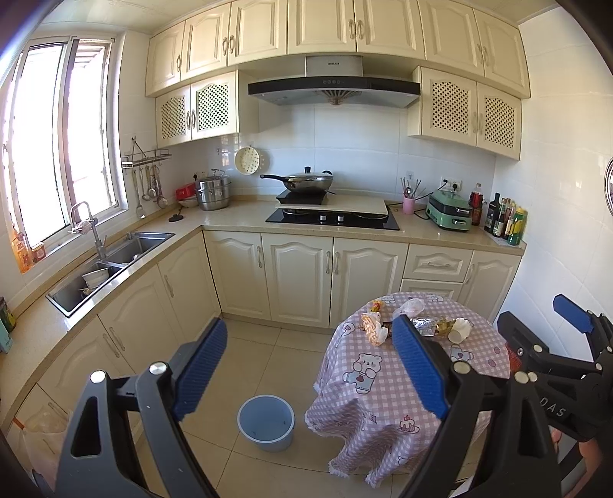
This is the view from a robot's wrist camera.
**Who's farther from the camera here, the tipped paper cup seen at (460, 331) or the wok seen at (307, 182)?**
The wok lies farther out.

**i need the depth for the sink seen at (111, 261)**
Maybe 1.017 m.

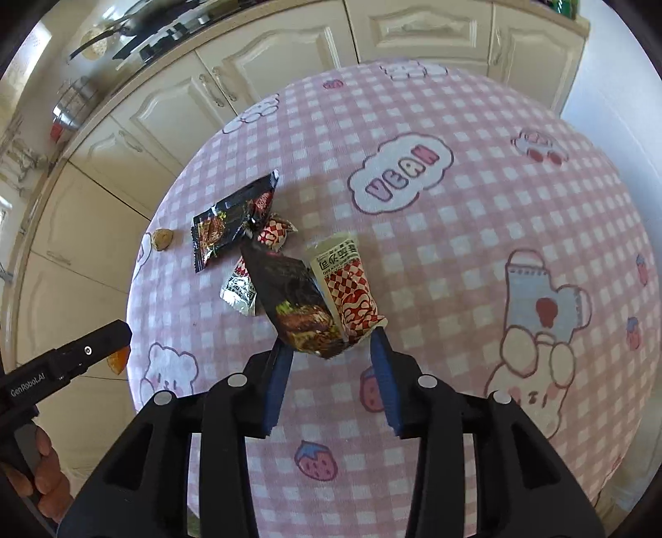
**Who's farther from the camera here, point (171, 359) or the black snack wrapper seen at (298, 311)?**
Point (171, 359) lies farther out.

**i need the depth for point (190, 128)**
Maybe 0.675 m.

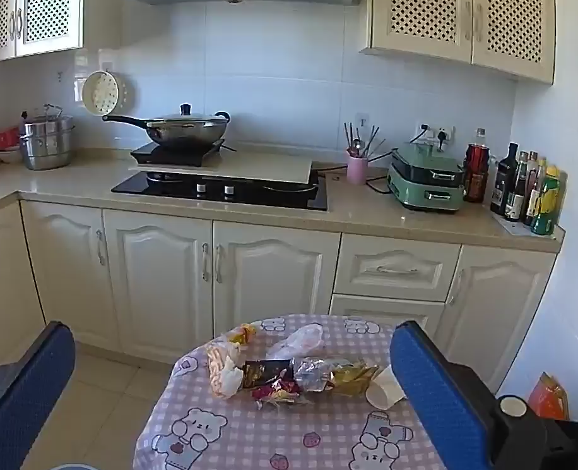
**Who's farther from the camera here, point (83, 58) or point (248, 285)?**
Point (83, 58) lies farther out.

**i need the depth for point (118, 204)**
Maybe 1.215 m.

